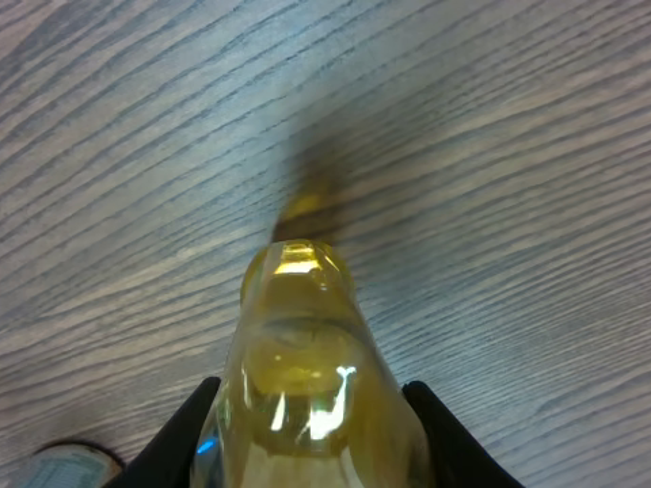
What's the distance to pixel (328,80) from the camera position? Report lengths in centimeters. Tell me briefly. Pixel (328,80) sits 19.7 cm from the camera.
Can you measure pixel (334,187) to pixel (139,128)? Report lengths in centimeters. Tell me briefly. Taking depth into account, pixel (334,187) and pixel (139,128) are 9.5 cm apart.
Does the camera see pixel (233,300) from a shorter distance than pixel (461,462)? (Y/N) N
Roughly how far is pixel (461,462) from pixel (233,300) in the actual scene? Report lengths in centimeters. Tell me briefly. Going straight from pixel (461,462) to pixel (233,300) covers 18.2 cm.
